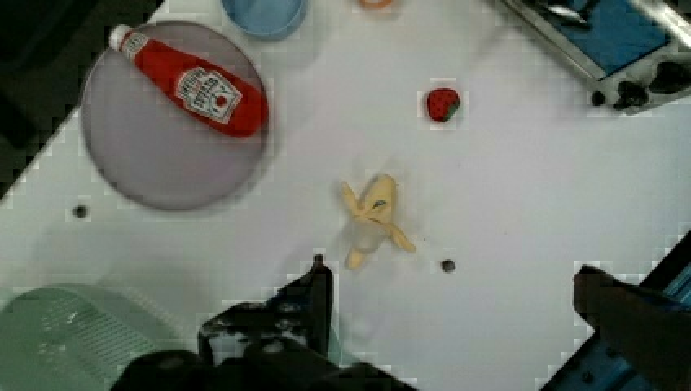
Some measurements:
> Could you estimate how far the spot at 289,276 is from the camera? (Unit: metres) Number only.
0.607
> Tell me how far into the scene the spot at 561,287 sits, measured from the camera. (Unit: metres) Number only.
0.608
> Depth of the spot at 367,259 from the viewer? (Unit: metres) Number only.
0.608
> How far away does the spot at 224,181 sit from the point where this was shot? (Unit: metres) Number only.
0.611
